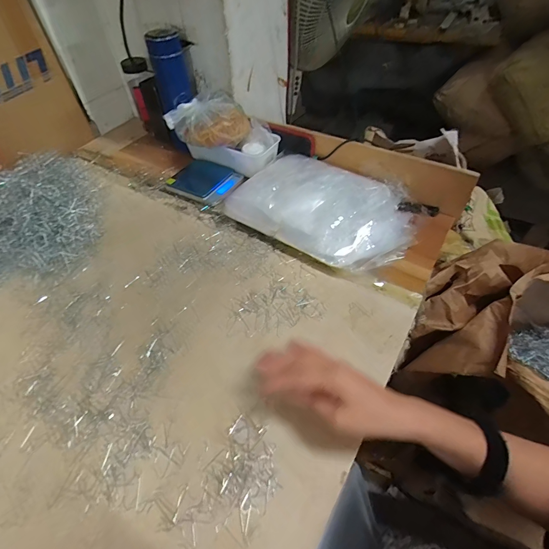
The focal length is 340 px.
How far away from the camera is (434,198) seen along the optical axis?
57.3 centimetres

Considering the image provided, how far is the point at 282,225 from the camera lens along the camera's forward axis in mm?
540

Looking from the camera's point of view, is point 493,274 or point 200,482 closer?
point 200,482

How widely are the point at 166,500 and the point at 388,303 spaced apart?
0.36 meters

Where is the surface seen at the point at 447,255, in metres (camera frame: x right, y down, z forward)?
(0.344, -0.039, 0.669)

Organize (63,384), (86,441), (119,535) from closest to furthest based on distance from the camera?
(119,535) < (86,441) < (63,384)

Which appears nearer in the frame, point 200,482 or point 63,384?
point 200,482

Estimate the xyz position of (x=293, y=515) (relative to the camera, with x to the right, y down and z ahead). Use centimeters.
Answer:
(1.8, 23.3, 32.5)

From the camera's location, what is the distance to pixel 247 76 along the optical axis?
2.278ft

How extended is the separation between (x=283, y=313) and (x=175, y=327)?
0.15 meters

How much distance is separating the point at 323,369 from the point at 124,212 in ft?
1.60

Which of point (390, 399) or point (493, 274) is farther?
point (493, 274)

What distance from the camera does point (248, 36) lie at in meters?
0.65

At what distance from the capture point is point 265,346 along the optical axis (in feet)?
1.47

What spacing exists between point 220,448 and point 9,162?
0.68 metres

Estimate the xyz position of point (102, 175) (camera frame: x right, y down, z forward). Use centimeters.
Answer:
(-35.9, -20.6, 70.2)

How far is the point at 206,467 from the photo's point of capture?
35.5 cm

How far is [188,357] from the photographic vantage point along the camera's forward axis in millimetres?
437

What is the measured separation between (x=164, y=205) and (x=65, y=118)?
0.33 meters

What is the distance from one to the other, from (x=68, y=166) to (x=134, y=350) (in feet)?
1.47

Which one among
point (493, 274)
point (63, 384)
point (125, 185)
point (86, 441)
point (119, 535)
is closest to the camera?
point (119, 535)

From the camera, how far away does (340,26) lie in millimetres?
942

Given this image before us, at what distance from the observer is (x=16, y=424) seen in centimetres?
38.7
